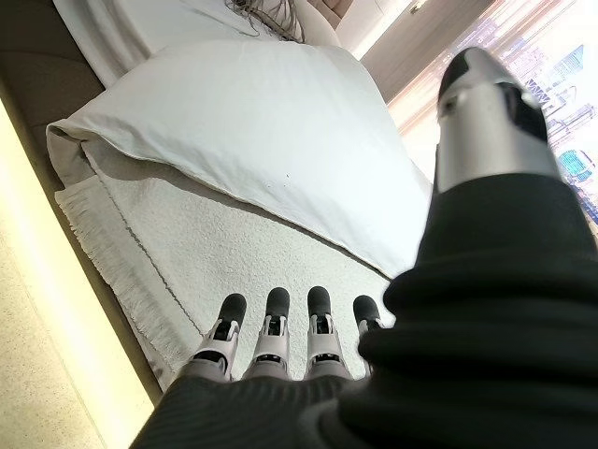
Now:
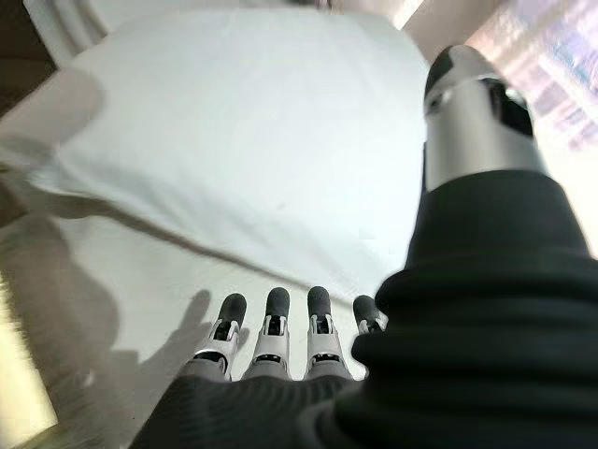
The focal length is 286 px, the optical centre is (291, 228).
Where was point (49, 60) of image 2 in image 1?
[82, 61]
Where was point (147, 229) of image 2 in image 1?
[192, 188]
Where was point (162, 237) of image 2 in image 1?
[204, 193]
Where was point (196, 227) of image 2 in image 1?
[232, 185]
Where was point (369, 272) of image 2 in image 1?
[343, 224]
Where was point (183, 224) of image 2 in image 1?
[223, 183]
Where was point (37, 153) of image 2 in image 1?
[124, 128]
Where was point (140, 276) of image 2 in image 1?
[189, 219]
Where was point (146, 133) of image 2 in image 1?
[196, 121]
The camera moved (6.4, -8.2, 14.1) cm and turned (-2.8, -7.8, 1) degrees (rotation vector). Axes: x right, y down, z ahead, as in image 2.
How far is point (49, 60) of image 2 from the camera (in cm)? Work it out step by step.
Same point in image 1: (82, 61)
Lens distortion: small
Corrected for the turn = (82, 61) rotated by (2.8, 7.8, -1) degrees = (129, 60)
Shift in x = 129 − 49 = 80 px
Pixels from centre = 129 − 291 = -162 px
Depth = (focal length × move right − pixels from centre × move ahead) / shift = (286 × 6.4 − (-162) × 14.1) / 80 = (1830.4 − (-2284.2)) / 80 = 4114.6 / 80 = 51.4 cm
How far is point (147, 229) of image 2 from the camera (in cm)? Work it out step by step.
Same point in image 1: (192, 188)
Lens distortion: small
Corrected for the turn = (192, 188) rotated by (2.8, 7.8, -1) degrees = (233, 177)
Shift in x = 233 − 147 = 86 px
Pixels from centre = 233 − 291 = -58 px
Depth = (focal length × move right − pixels from centre × move ahead) / shift = (286 × 6.4 − (-58) × 14.1) / 86 = (1830.4 − (-817.8)) / 86 = 2648.2 / 86 = 30.8 cm
